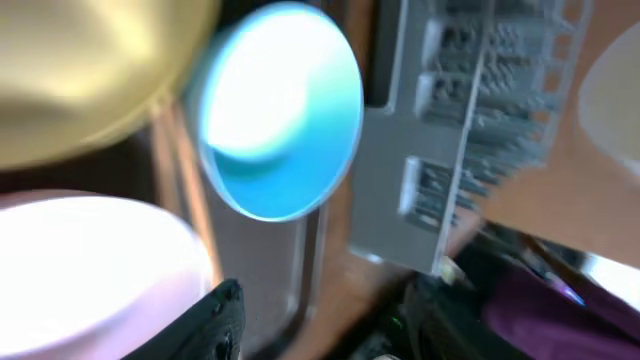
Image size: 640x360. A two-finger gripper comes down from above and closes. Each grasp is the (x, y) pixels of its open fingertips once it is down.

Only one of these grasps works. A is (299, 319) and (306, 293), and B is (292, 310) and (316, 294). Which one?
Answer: B

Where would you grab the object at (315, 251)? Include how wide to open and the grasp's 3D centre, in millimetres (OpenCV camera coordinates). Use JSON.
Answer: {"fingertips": [[288, 306], [321, 286]], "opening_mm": 48, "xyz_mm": [-16, 116, 326]}

